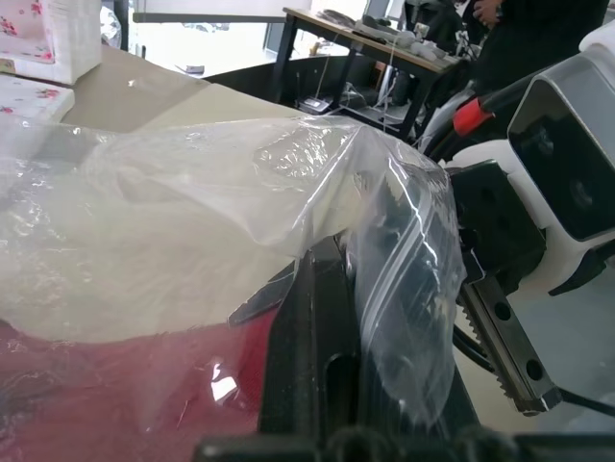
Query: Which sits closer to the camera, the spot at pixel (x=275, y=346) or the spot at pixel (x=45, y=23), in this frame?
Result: The spot at pixel (x=275, y=346).
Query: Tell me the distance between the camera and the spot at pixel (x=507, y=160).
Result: 14 cm.
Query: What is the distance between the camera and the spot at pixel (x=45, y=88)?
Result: 37 cm.
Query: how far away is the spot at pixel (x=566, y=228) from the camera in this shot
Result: 12 cm.
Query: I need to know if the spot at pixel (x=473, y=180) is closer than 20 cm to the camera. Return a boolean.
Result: True
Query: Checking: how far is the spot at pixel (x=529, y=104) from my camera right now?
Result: 11 cm.
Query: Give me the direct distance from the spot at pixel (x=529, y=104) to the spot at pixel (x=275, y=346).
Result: 10 cm.
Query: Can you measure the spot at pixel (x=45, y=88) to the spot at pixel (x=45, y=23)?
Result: 7 cm.
